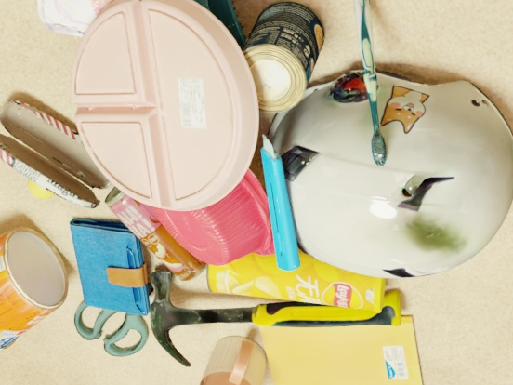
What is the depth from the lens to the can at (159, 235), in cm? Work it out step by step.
Edge pixels: (108, 192), (196, 275)
Real size parallel to the image plane ≈ 15.1 cm
Size in the image = √((196 − 108)² + (275 − 192)²) = 121 px
Focal length ≈ 850 px
Distance from the camera = focal length × real size / size in the image = 850 × 15.1 / 121 = 106.1 cm
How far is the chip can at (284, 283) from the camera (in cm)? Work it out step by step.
Edge pixels: (207, 266), (385, 287)
Real size parallel to the image plane ≈ 21.9 cm
Size in the image = √((385 − 207)² + (287 − 266)²) = 179 px
Distance from the camera = focal length × real size / size in the image = 850 × 21.9 / 179 = 104.0 cm
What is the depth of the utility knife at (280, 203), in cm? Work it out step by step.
Edge pixels: (266, 136), (286, 271)
Real size parallel to the image plane ≈ 14.1 cm
Size in the image = √((286 − 266)² + (271 − 136)²) = 136 px
Distance from the camera = focal length × real size / size in the image = 850 × 14.1 / 136 = 88.1 cm
